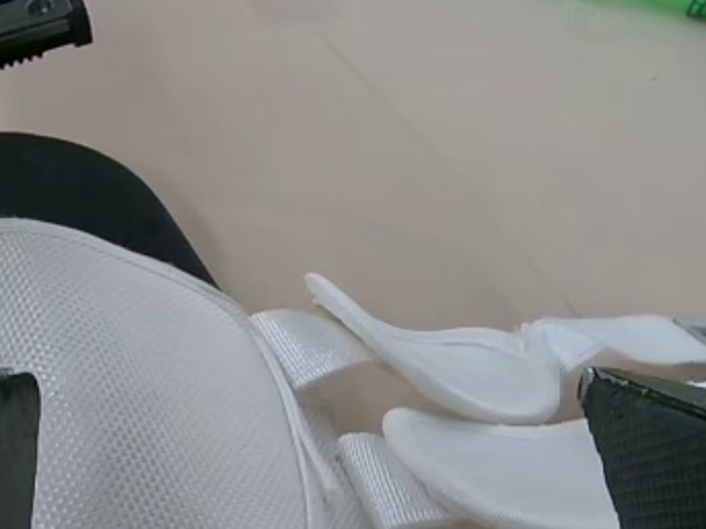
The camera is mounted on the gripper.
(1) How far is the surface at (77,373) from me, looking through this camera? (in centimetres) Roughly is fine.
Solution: About 15 centimetres.
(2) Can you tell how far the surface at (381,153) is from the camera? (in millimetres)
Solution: 371 millimetres, roughly.
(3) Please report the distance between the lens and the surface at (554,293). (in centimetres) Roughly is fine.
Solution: 30 centimetres, roughly.
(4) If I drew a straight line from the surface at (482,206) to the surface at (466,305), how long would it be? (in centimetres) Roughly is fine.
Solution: Looks like 7 centimetres.
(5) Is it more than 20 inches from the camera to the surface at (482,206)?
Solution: No
